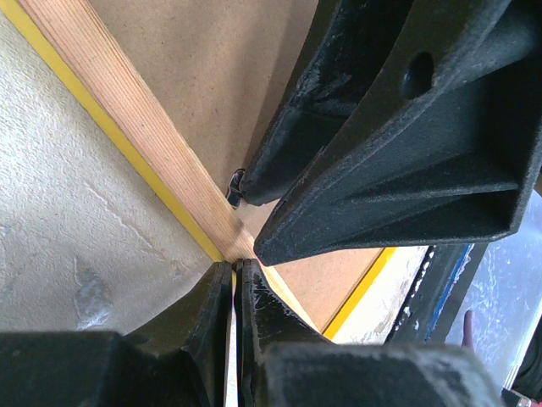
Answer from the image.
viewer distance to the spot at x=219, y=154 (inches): 5
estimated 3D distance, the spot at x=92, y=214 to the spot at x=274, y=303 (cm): 7
